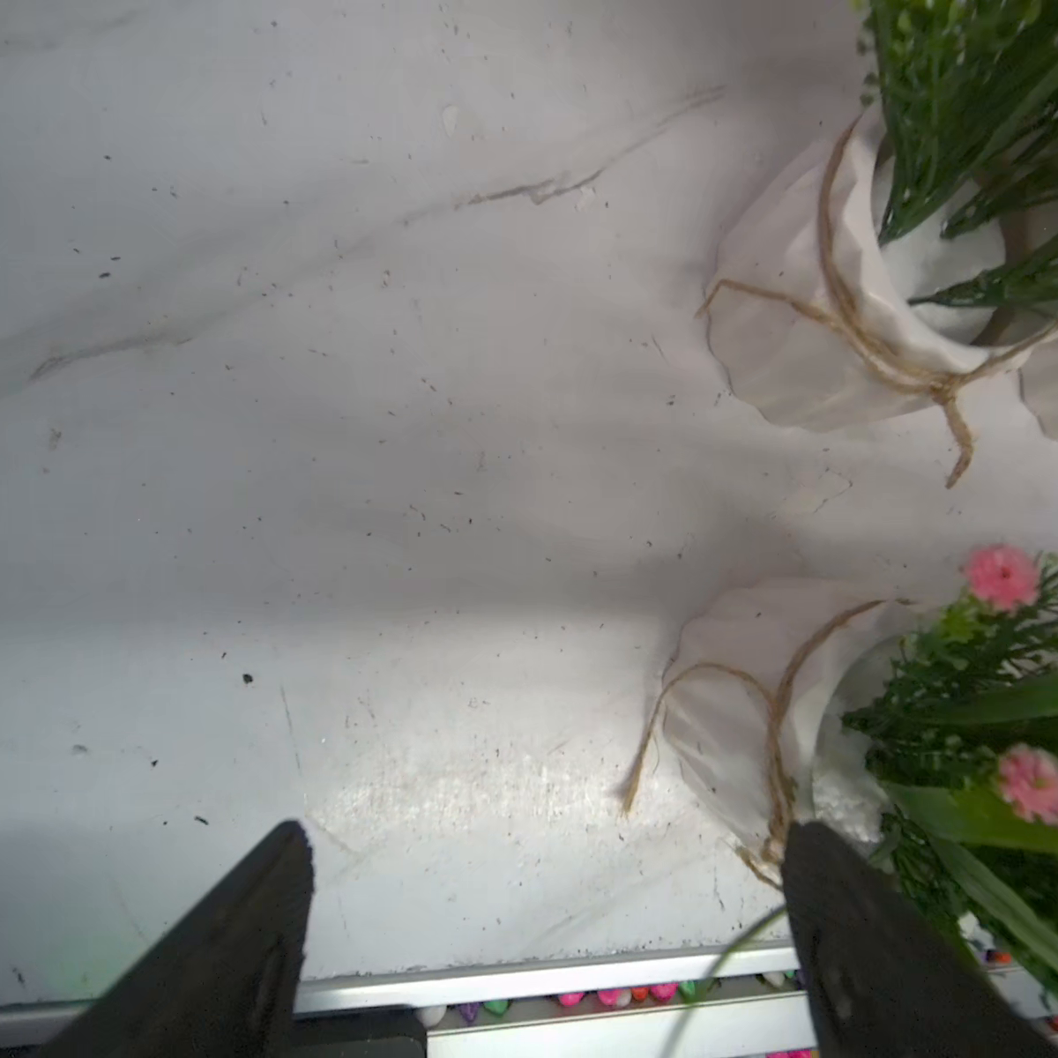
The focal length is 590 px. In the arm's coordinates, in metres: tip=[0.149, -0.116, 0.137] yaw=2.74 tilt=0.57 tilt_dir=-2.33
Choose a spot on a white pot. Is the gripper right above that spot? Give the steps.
White pot: at (793, 365)
Where the gripper would land: (485, 691)
Error right in the picture: about 0.098 m
Error up in the picture: about 0.106 m
Picture right, in the arm's axes = (cos(yaw), sin(yaw)) = (cos(2.74), sin(2.74)) = (-0.920, 0.391)
Picture up, in the arm's axes = (-sin(yaw), cos(yaw)) = (-0.391, -0.920)
Move = error right * picture right + error up * picture up = 0.098 * (-0.920, 0.391) + 0.106 * (-0.391, -0.920) = (-0.132, -0.059) m
Target = tip + move = (0.149, -0.116) + (-0.132, -0.059) = (0.017, -0.175) m
Distance to move = sqrt((-0.132)^2 + (-0.059)^2) = 0.145 m
Lined up (within 0.02 m)? 0.145 >= 0.02, so no
